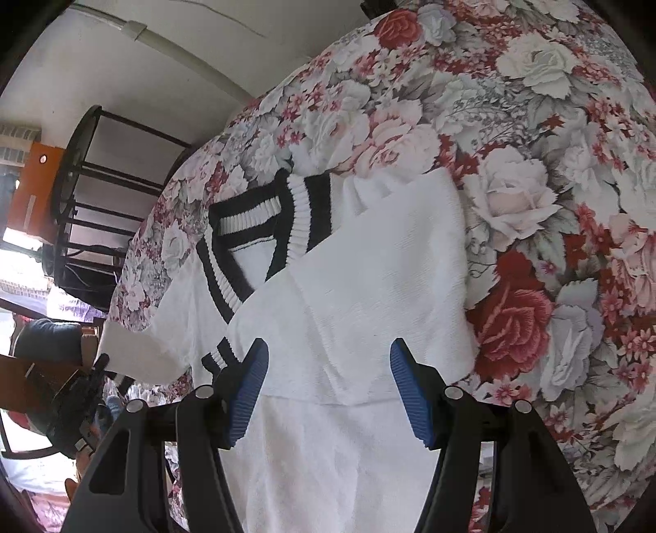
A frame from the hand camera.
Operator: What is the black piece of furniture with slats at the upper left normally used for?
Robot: Sitting on
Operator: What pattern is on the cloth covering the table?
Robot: Flowers and leaves
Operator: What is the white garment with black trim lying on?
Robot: It is lying on a table covered with a patterned cloth.
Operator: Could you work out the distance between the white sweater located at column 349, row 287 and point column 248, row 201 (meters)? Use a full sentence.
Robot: Measured in 3D, the distance from the white sweater located at column 349, row 287 to point column 248, row 201 is 0.170 m.
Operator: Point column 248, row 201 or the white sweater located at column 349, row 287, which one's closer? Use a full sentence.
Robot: In this photo, of the white sweater located at column 349, row 287 and point column 248, row 201, the one closer to the camera is the white sweater located at column 349, row 287.
